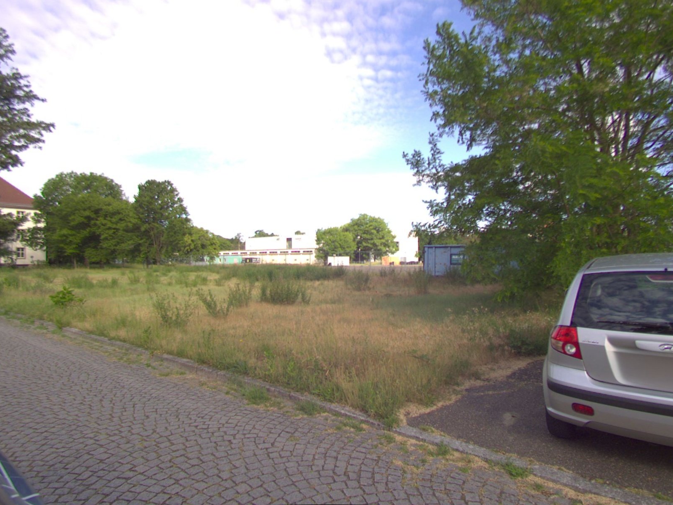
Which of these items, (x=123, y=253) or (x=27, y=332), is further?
(x=123, y=253)

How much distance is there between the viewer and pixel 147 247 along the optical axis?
54577mm

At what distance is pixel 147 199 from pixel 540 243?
5106 centimetres

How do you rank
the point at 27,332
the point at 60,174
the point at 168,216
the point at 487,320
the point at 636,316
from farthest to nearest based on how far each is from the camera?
the point at 60,174 → the point at 168,216 → the point at 27,332 → the point at 487,320 → the point at 636,316

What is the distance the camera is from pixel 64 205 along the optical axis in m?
60.4

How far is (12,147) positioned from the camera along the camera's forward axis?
4810cm

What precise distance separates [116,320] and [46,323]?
254 cm

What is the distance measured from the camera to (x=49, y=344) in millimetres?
7605

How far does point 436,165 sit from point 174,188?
50.0 meters

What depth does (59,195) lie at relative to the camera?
72.7 m

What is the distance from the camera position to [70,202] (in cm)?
6119

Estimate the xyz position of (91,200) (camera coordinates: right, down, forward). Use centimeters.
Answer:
(-3670, -765, 6226)

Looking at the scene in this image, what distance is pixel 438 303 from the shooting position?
10.6m

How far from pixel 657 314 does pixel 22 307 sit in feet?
48.4

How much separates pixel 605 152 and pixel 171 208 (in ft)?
180

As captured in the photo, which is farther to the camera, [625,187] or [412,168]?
[412,168]

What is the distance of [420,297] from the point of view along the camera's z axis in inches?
469

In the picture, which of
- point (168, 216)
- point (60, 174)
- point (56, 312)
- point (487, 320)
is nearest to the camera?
point (487, 320)

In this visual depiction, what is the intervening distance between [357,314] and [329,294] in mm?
5998

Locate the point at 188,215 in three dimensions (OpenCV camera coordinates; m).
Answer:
(-19.27, -4.73, 54.31)

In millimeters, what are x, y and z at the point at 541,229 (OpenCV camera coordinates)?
(3653, -398, 7537)

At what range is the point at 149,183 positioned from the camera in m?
52.5
